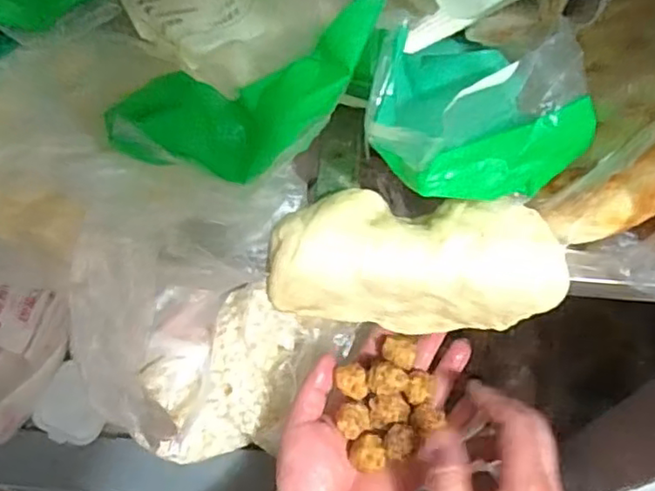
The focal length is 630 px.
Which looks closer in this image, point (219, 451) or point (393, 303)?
point (393, 303)

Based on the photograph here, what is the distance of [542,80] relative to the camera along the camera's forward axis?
0.248 meters

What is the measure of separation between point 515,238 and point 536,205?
21mm

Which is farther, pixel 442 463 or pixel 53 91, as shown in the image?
pixel 442 463

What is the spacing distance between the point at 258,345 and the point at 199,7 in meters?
0.348

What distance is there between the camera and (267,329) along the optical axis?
1.824ft

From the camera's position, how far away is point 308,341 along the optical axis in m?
0.550

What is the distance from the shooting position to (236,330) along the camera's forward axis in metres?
0.554

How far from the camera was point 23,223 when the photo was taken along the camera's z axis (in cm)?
22.9

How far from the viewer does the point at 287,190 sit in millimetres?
266

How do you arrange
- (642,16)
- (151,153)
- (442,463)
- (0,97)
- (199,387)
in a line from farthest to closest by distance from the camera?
(199,387) > (442,463) > (642,16) > (0,97) > (151,153)

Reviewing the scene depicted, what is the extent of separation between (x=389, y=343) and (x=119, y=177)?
1.012 feet

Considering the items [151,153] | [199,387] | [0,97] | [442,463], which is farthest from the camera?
[199,387]

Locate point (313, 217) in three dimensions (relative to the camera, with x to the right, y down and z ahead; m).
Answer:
(-0.006, -0.012, 0.262)

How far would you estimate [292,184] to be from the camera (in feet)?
0.876

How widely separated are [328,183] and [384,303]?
0.199ft

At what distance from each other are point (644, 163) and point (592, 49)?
7.5 centimetres

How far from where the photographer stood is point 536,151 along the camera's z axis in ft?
0.801

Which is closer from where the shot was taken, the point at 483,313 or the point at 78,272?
the point at 78,272

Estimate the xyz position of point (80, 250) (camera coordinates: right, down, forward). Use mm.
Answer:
(-89, 2, 228)

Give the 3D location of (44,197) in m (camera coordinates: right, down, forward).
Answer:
(-0.102, -0.018, 0.229)

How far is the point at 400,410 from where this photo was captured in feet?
1.558

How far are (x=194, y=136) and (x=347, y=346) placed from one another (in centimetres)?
32.3
